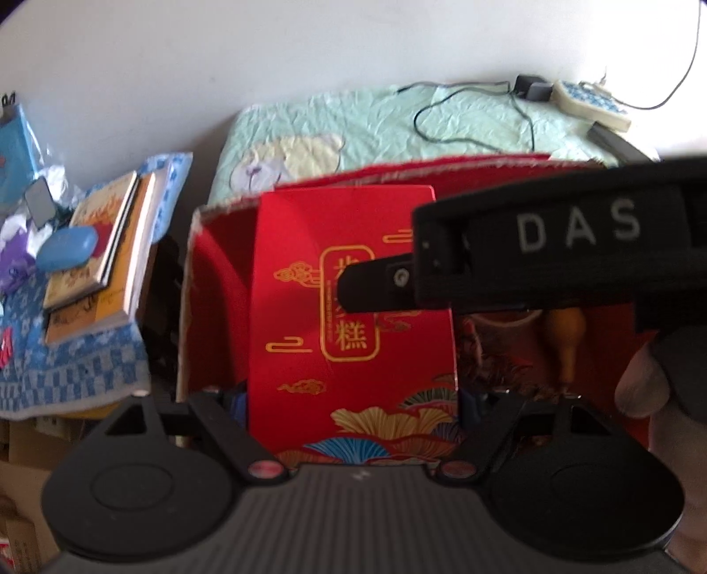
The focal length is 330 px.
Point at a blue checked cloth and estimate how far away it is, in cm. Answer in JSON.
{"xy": [92, 371], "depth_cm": 29.8}
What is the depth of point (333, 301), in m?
0.121
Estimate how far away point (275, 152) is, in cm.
43.1
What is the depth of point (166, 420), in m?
0.080
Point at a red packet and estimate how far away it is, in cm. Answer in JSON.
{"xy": [362, 387], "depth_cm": 11.2}
